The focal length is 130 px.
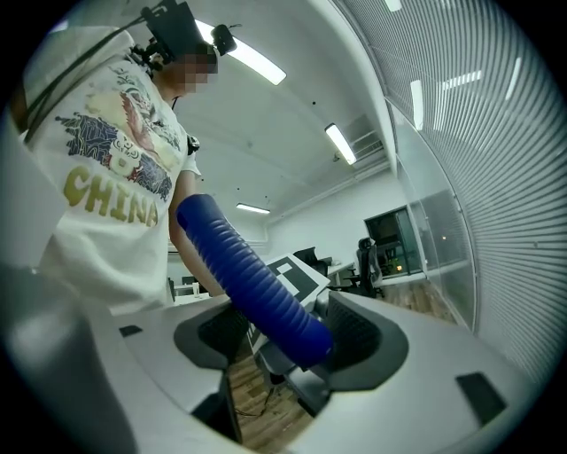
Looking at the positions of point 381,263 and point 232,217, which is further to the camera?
point 232,217

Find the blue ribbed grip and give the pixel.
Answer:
(252, 285)

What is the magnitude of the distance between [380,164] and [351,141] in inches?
40.15

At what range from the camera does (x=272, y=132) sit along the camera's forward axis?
2.653 m

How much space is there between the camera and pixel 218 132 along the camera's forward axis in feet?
7.601

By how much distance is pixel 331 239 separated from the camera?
13.999 feet

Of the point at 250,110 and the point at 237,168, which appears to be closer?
the point at 250,110

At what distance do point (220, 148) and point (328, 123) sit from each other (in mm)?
2575

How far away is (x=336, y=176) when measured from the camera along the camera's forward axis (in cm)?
410.4

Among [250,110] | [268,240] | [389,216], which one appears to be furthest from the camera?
[268,240]

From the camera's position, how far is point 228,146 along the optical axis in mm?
2611

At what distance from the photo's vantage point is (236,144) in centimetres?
273.1

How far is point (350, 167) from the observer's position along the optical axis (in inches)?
146.55

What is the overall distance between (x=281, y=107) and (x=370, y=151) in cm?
252.4

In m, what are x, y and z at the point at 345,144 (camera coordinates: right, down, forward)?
(1.168, -1.604, 2.225)

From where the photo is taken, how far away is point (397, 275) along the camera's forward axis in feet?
10.102

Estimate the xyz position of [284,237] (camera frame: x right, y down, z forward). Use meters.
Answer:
(-0.030, 0.429, 5.571)

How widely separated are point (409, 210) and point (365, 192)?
1.357 m
